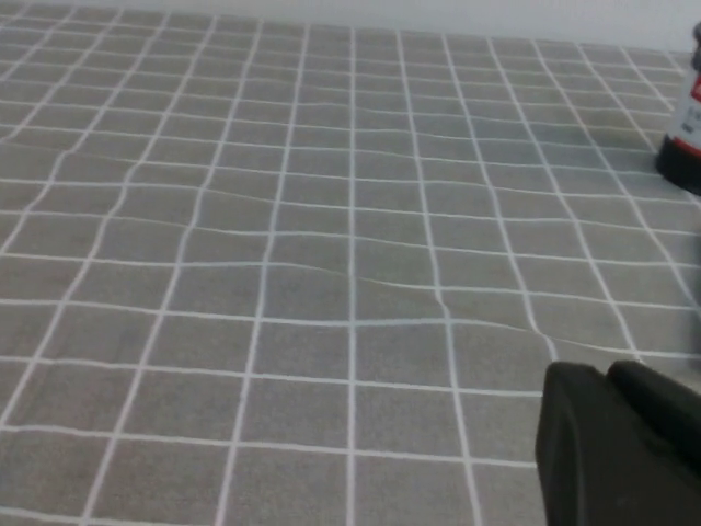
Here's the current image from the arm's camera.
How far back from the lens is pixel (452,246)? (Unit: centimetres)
40.2 centimetres
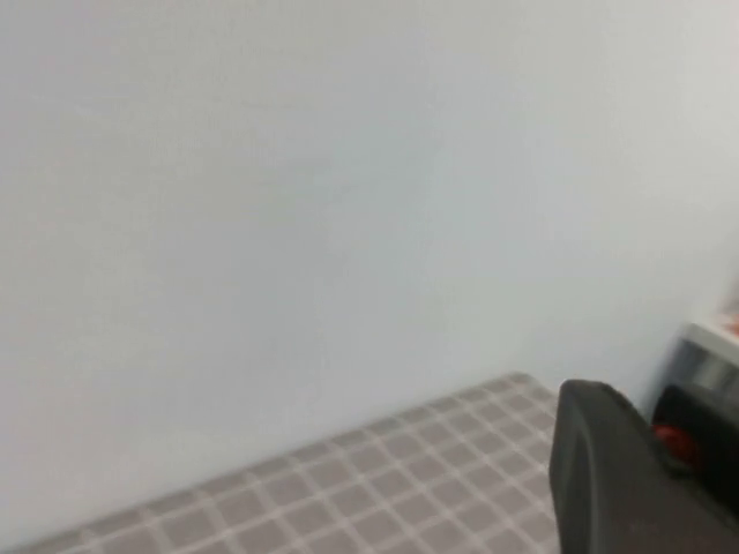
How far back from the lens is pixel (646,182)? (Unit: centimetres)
84.1 centimetres
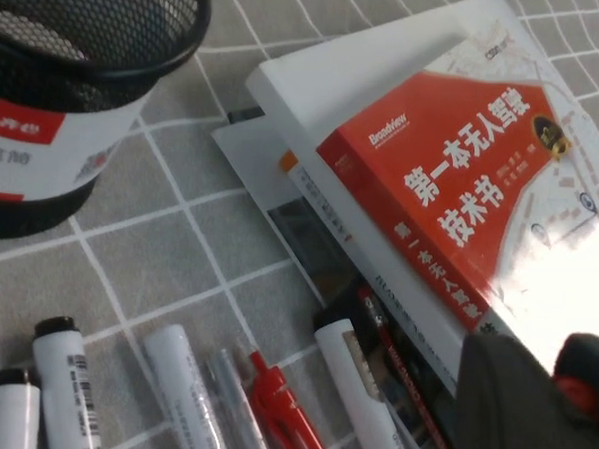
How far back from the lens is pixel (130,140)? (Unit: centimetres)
28.6 centimetres
